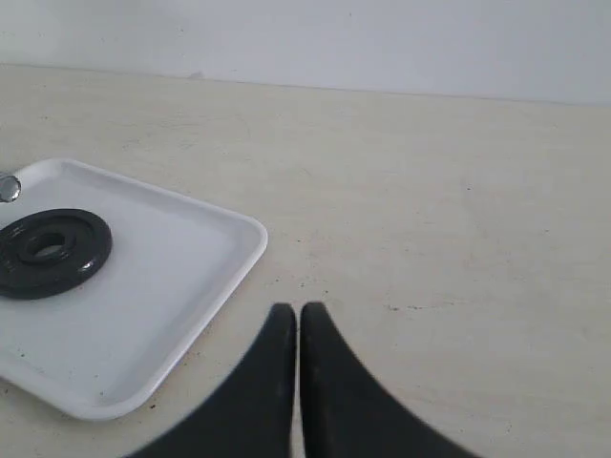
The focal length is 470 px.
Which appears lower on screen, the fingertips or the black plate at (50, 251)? the fingertips
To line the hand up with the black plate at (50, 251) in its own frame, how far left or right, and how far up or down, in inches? 7.7 to the left, 3.5 down
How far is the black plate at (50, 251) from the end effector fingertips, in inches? 12.7
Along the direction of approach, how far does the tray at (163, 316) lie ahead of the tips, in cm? 18.7
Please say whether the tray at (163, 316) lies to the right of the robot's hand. no
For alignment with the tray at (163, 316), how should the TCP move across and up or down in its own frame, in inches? 3.8 to the left, 4.6 down
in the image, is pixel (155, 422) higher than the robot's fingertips no
